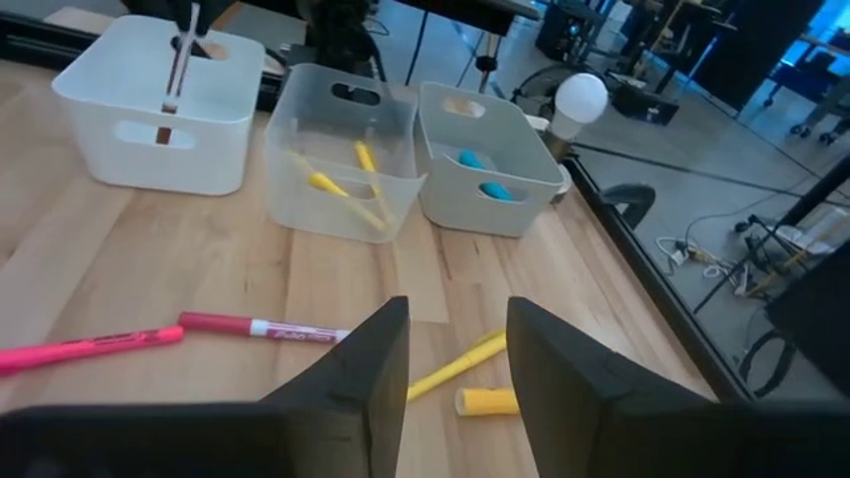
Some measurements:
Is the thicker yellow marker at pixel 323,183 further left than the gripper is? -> yep
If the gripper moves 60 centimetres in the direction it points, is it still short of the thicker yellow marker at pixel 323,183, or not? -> nope
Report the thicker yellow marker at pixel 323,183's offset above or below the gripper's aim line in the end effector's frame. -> 2.5 centimetres down
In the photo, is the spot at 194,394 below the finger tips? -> yep
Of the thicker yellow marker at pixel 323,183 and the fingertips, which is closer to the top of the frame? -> the thicker yellow marker at pixel 323,183
